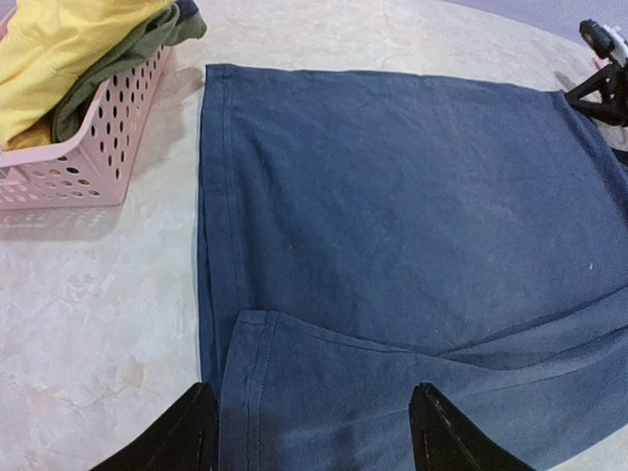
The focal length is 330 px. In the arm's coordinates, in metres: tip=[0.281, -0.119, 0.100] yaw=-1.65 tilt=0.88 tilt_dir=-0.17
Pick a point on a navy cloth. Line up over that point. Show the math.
Navy cloth: at (430, 226)
Going straight down, the gripper lands at: (295, 391)
Gap right in the picture ~ 0.096 m
Gap up in the picture ~ 0.110 m
Picture right, in the arm's axes = (cos(yaw), sin(yaw)) = (cos(-1.65), sin(-1.65)) = (-0.079, -0.997)
Picture up, in the arm's axes = (-sin(yaw), cos(yaw)) = (0.997, -0.079)
Move = gap right * picture right + gap up * picture up = 0.096 * (-0.079, -0.997) + 0.110 * (0.997, -0.079) = (0.102, -0.104) m
New position = tip + move = (0.281, -0.119) + (0.102, -0.104) = (0.383, -0.223) m
Length of the move = sqrt(0.102**2 + (-0.104)**2) = 0.146 m
Lined up before the move (within 0.02 m)? 0.146 >= 0.02, so no
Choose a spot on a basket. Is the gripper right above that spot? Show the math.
Basket: at (83, 171)
Going straight down, the gripper lands at: (295, 391)
Gap right in the picture ~ -0.135 m
Gap up in the picture ~ 0.113 m
Picture right, in the arm's axes = (cos(yaw), sin(yaw)) = (cos(-1.65), sin(-1.65)) = (-0.079, -0.997)
Picture up, in the arm's axes = (-sin(yaw), cos(yaw)) = (0.997, -0.079)
Move = gap right * picture right + gap up * picture up = -0.135 * (-0.079, -0.997) + 0.113 * (0.997, -0.079) = (0.123, 0.126) m
New position = tip + move = (0.281, -0.119) + (0.123, 0.126) = (0.404, 0.007) m
Length of the move = sqrt(0.123**2 + 0.126**2) = 0.176 m
Lined up (within 0.02 m)? 0.176 >= 0.02, so no
